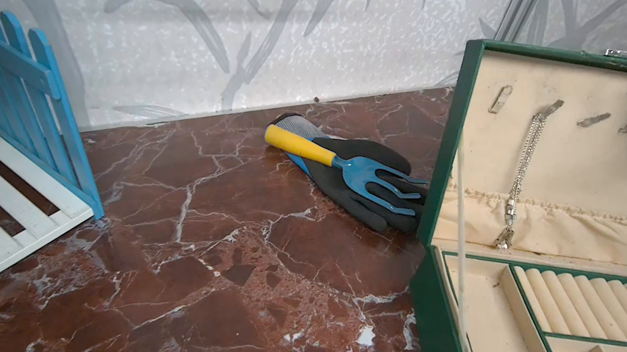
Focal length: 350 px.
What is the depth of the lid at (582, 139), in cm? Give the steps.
True span: about 17.0 cm
Endpoints: (566, 257), (595, 55)
Span in pixels = sqrt((595 - 566)^2 + (257 - 55)^2) = 204 px
Depth = focal length * true span / span in pixels = 350 * 17.0 / 204 = 29.2 cm
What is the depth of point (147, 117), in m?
0.519
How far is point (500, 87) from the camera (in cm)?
28.8
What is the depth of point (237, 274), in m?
0.338
